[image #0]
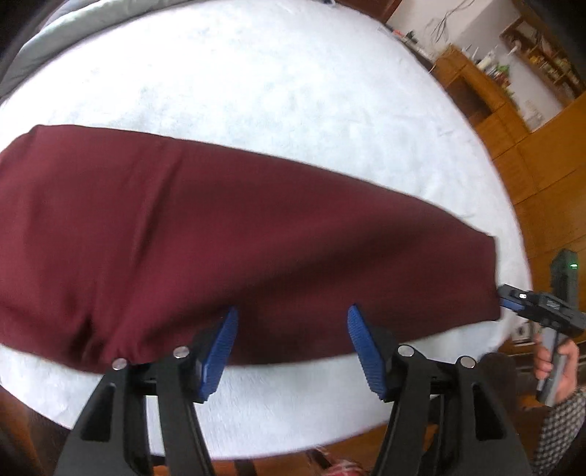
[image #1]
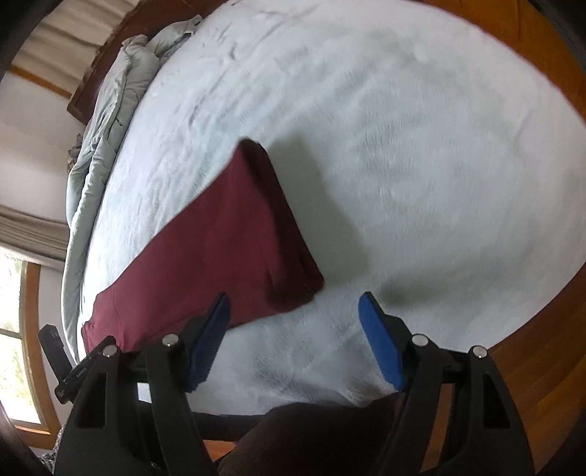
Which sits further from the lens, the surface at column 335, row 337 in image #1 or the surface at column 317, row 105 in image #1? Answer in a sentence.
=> When the surface at column 317, row 105 in image #1 and the surface at column 335, row 337 in image #1 are compared by camera distance, the farther is the surface at column 317, row 105 in image #1.
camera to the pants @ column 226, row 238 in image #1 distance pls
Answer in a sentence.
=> The camera is separated from the pants @ column 226, row 238 in image #1 by 19.6 centimetres.
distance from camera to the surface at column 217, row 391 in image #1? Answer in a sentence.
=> Measured from the camera, the surface at column 217, row 391 in image #1 is 19.7 centimetres away.
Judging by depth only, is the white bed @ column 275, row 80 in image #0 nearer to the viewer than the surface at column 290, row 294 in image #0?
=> no
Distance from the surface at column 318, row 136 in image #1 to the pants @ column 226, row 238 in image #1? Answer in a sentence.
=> A string stretched from the pants @ column 226, row 238 in image #1 to the surface at column 318, row 136 in image #1 would measure 12.0 centimetres.
